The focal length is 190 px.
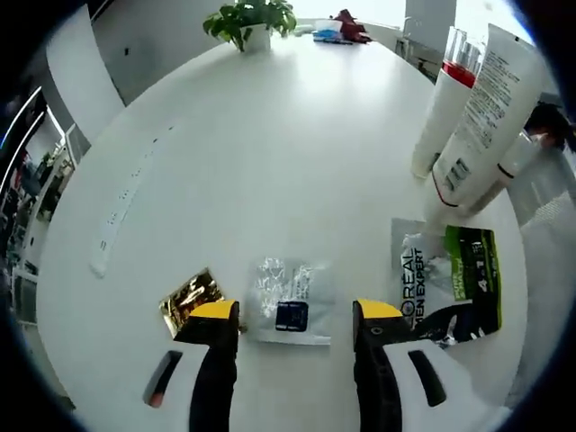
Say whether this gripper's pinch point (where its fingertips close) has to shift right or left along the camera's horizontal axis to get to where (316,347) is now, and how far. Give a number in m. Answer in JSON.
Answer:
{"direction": "right", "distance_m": 0.020}

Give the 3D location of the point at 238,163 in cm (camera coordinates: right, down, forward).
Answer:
(-5.8, -5.7, 19.7)

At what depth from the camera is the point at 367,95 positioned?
0.869ft

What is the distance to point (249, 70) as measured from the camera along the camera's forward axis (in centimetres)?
37.4

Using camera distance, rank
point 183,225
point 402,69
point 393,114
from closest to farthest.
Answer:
1. point 183,225
2. point 393,114
3. point 402,69

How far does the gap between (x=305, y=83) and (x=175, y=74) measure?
744 mm

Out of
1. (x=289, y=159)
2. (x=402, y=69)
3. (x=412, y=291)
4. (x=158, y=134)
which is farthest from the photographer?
(x=402, y=69)

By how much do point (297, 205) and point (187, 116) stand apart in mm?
285

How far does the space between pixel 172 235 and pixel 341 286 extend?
0.161 metres

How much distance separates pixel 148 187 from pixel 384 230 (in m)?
0.276

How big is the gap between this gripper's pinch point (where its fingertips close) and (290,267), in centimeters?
1.9

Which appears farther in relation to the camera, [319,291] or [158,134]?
[158,134]

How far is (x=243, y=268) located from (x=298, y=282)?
0.044 meters

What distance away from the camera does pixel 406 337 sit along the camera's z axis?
5.9 cm

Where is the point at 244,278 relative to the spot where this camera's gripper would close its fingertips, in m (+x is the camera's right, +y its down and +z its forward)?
(-0.034, -0.002, 0.013)

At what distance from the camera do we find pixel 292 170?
0.186m

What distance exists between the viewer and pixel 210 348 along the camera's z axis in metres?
0.060

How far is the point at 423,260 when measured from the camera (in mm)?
127

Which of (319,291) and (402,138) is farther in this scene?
(402,138)

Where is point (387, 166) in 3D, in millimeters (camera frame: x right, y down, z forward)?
(102, -51, 180)

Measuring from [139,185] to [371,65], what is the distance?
1.997 feet

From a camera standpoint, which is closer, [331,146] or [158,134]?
[331,146]

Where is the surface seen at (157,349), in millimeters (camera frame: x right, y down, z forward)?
(-121, 121, 106)

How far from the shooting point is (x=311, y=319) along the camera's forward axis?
120mm

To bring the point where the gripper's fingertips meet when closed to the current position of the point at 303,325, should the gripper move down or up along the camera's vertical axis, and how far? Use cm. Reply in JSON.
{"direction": "down", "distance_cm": 2.7}

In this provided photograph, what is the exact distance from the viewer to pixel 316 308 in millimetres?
124

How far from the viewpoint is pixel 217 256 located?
14.8 cm
